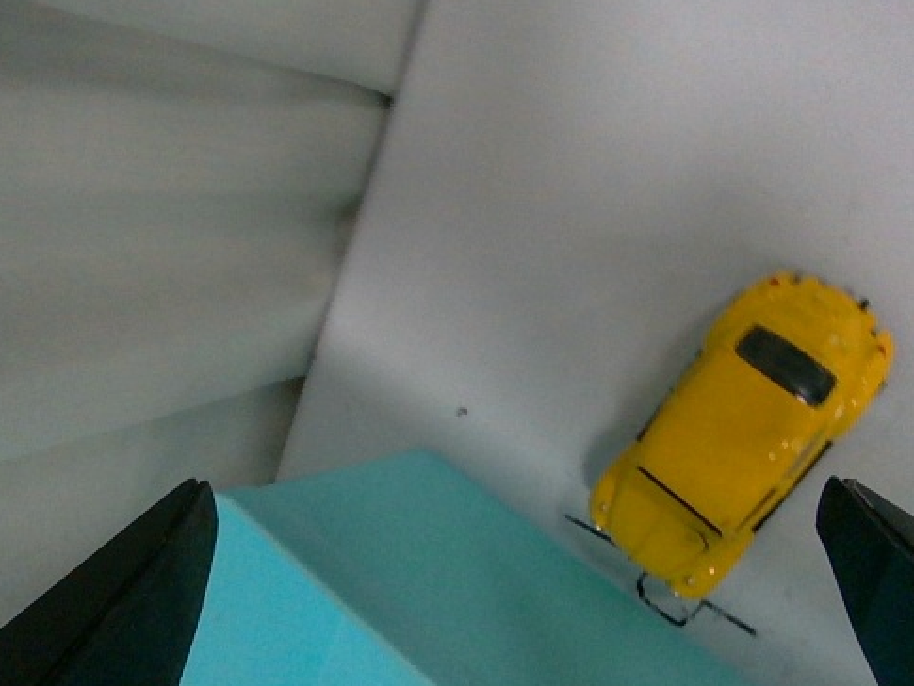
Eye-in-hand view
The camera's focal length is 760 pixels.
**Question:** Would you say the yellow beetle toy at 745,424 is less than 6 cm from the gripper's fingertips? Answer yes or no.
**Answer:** No

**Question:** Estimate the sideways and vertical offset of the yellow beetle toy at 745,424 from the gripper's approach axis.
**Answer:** Right: 7.4 cm; down: 5.4 cm.

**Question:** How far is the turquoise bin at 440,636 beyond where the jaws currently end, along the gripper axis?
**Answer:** Approximately 5.3 cm.

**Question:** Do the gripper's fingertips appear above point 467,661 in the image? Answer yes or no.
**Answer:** Yes.

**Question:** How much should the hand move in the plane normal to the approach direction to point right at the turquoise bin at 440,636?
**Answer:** Left: 0.8 cm; down: 10.1 cm.

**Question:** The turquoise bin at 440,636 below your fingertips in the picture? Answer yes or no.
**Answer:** Yes.

